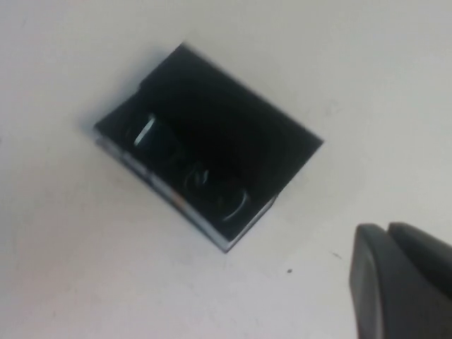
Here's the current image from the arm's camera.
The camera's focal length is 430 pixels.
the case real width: 164 millimeters
